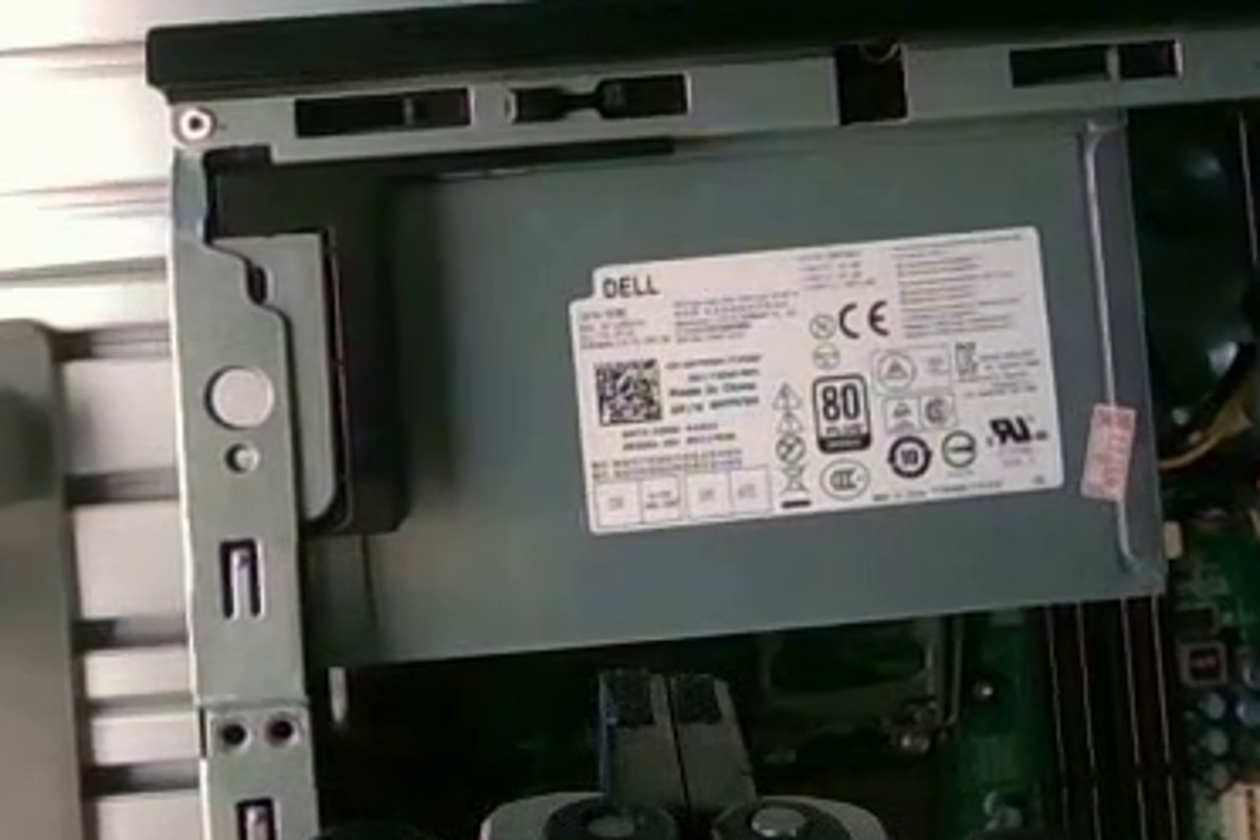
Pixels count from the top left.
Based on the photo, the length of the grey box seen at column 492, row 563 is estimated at 12 cm.
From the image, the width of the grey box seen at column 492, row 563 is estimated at 8 cm.
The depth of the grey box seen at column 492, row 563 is 21 cm.
